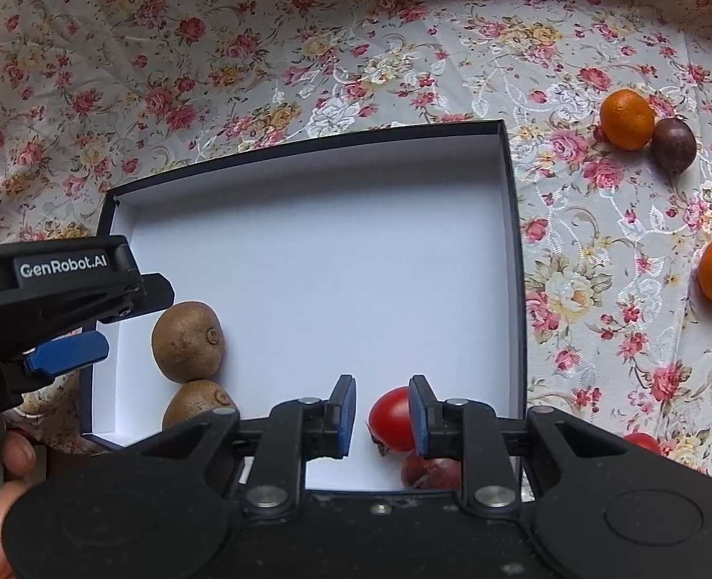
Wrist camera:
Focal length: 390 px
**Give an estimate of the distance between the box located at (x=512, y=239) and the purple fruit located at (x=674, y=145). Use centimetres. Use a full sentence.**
The distance of the box located at (x=512, y=239) from the purple fruit located at (x=674, y=145) is about 13.8cm.

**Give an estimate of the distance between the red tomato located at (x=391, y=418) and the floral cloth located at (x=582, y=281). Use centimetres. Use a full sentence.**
The distance of the red tomato located at (x=391, y=418) from the floral cloth located at (x=582, y=281) is about 13.2cm.

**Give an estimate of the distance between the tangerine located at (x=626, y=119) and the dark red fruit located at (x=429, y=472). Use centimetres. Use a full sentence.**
The distance of the tangerine located at (x=626, y=119) from the dark red fruit located at (x=429, y=472) is about 23.5cm.

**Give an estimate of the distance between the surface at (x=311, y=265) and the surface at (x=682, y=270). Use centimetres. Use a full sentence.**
The distance of the surface at (x=311, y=265) from the surface at (x=682, y=270) is about 23.7cm.

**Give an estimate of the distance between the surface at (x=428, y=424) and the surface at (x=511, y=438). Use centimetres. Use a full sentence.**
The distance of the surface at (x=428, y=424) from the surface at (x=511, y=438) is about 2.1cm.

